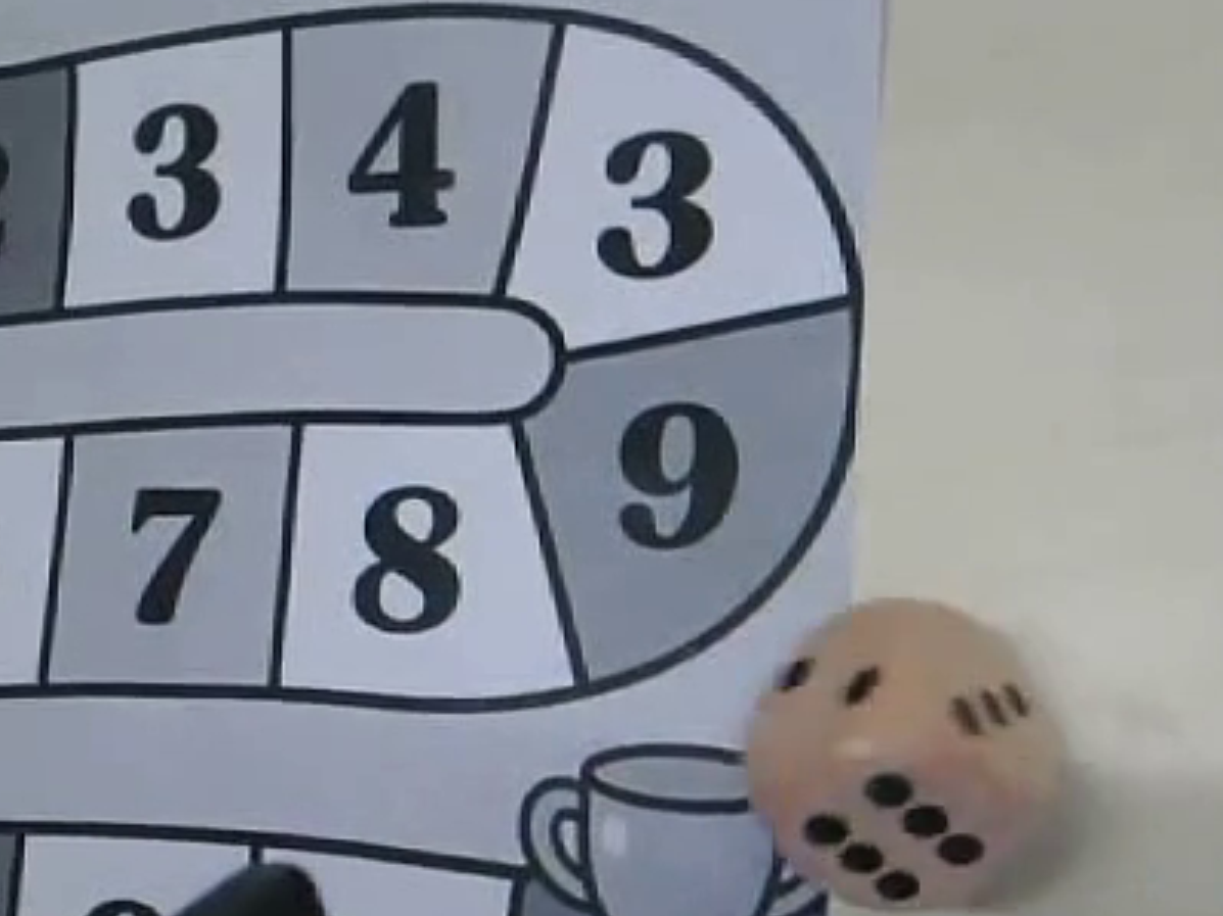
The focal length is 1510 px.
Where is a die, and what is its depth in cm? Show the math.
Pixel: (908, 752)
Opposite edges: (913, 598), (913, 908)
Size in pixels = 908 - 598 = 310 px
Physical size ≈ 4.0 cm
Depth = focal length · physical size / size in pixels = 1510 · 4.0 / 310 = 19.5 cm
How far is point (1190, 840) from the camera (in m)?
0.198
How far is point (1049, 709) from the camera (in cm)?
20.6
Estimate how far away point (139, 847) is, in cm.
25.1
